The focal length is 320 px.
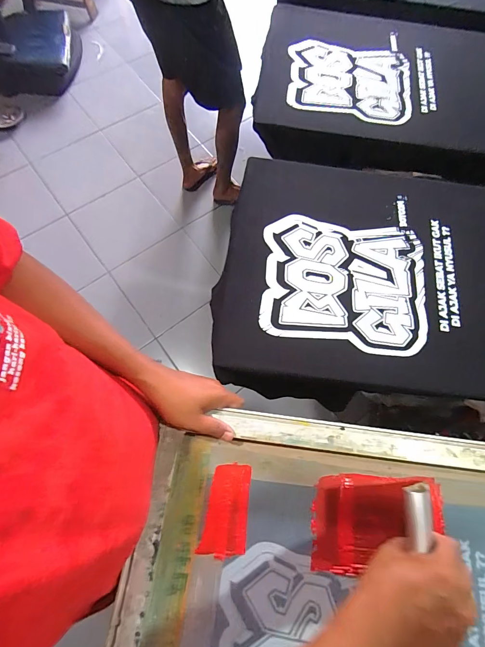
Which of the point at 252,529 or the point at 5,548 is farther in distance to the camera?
the point at 252,529

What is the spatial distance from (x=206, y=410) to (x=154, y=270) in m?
1.274

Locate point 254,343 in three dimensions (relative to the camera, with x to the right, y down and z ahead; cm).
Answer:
(1.9, 2.8, 48.9)

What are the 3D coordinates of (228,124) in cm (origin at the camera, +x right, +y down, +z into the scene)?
(-5.3, -77.8, 122.1)

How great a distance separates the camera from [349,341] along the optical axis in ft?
1.594

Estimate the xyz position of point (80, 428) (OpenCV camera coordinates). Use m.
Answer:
(-0.138, 0.089, 0.297)

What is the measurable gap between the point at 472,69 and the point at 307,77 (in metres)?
0.460

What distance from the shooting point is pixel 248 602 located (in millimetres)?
394

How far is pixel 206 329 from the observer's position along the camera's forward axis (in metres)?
1.439

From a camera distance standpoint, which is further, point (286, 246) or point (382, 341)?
point (286, 246)

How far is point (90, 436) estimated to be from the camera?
0.304m

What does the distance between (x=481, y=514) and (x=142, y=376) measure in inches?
18.49

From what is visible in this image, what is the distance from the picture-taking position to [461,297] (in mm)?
509

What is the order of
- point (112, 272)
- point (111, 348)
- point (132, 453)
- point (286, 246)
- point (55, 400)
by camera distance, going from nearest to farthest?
point (55, 400) < point (132, 453) < point (111, 348) < point (286, 246) < point (112, 272)

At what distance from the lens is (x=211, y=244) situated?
1.590 meters

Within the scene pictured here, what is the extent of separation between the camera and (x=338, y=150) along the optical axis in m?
0.655

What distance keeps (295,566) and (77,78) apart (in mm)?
2502

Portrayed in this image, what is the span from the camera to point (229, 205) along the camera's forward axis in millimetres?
1594

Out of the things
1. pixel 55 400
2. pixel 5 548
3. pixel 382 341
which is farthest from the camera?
pixel 382 341

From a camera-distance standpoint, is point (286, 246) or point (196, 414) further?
point (286, 246)

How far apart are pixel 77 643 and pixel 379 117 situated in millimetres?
1751

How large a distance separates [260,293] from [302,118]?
389mm

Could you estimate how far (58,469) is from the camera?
0.882 feet
